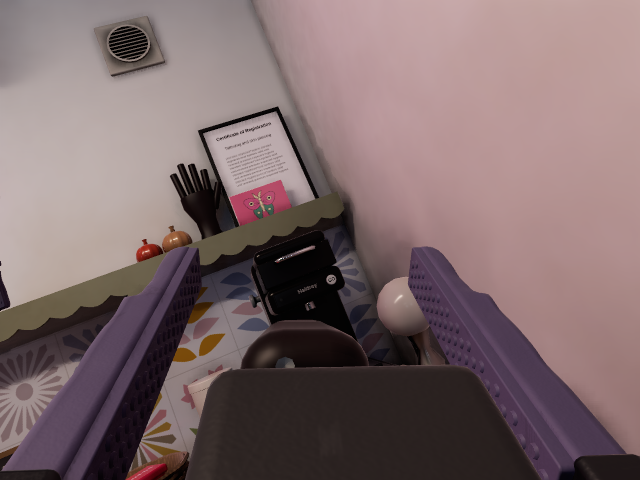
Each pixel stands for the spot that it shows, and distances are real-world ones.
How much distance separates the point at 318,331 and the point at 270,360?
0.026m

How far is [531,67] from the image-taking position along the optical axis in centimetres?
39.6

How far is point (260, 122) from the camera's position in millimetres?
1109

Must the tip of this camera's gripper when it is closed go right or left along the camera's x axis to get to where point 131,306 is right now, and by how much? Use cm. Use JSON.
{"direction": "left", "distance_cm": 4.8}

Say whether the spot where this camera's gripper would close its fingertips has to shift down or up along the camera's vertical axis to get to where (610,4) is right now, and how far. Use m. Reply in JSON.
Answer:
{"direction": "up", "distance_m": 0.180}

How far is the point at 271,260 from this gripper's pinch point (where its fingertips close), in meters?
0.594

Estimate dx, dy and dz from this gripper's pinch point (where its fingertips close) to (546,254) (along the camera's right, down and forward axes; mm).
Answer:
(249, 5, 297)

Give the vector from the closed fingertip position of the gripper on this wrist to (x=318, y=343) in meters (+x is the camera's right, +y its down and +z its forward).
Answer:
(0.004, 0.035, 0.019)

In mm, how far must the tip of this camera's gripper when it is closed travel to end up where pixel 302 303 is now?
595

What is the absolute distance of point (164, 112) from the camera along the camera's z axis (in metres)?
1.110

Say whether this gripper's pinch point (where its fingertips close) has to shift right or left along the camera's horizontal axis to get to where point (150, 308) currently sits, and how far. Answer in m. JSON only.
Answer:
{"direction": "left", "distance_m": 0.042}

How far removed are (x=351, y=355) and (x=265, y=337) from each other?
3.9 centimetres

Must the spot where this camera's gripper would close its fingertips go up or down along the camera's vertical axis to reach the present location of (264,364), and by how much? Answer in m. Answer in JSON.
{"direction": "down", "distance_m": 0.042}

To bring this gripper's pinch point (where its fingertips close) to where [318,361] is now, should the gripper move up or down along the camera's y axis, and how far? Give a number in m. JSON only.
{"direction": "down", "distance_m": 0.041}

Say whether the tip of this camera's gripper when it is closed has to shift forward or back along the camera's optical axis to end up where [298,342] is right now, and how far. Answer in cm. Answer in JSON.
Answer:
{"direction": "forward", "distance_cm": 1.9}

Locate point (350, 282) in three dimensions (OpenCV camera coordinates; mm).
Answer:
(78, 108, 1097)

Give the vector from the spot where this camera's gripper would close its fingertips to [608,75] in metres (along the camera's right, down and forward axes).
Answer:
(0.227, -0.137, 0.163)

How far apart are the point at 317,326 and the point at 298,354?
0.040m

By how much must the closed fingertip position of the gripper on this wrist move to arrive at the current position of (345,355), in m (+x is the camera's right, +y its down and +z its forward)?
(0.016, 0.039, 0.017)

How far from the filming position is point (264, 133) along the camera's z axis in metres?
1.101
